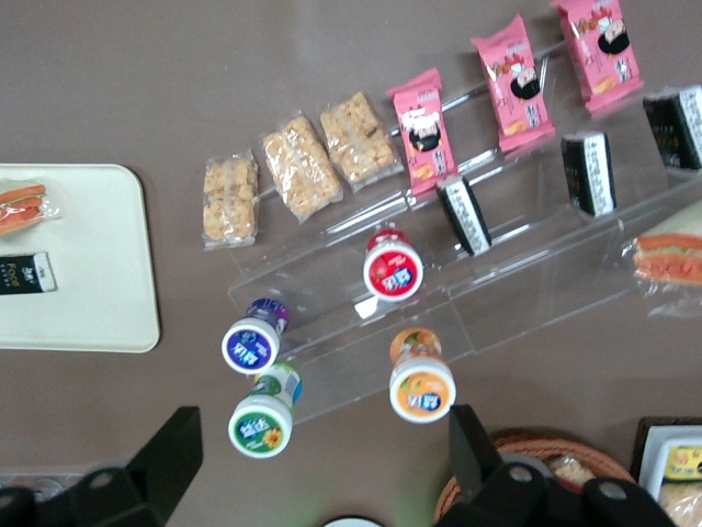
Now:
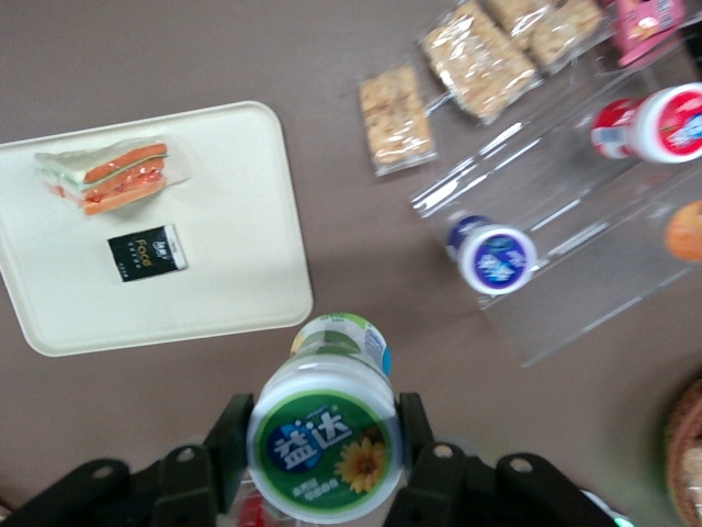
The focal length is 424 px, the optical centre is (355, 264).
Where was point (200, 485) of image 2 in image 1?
on the gripper
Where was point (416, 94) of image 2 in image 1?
[246, 186]
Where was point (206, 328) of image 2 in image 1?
[69, 342]
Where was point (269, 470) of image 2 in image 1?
moved
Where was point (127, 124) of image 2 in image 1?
[11, 164]
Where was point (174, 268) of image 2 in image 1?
[40, 290]
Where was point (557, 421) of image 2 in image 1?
[361, 464]
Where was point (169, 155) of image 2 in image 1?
[47, 194]
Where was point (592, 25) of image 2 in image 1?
[384, 161]
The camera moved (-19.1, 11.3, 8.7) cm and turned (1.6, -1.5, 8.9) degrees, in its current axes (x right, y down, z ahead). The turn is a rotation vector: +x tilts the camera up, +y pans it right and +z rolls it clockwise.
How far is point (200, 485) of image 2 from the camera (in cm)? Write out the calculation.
In image 1: it moves with the camera, so can't triangulate
Depth ≈ 9.5 cm
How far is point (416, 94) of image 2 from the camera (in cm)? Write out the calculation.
In image 1: (246, 186)
Lens distortion: small
Corrected for the turn = (246, 186) rotated by (-1.6, 1.5, -8.9) degrees = (248, 215)
Disparity in x = 248 − 416 = -168 px
Pixels from centre = 248 − 355 = -107 px
Depth = (focal length × move right − pixels from centre × move ahead) / disparity = (424 × (-19.1) − (-107) × 8.7) / (-168) = (-8098.4 − (-930.9)) / (-168) = -7167.5 / (-168) = 42.7 cm
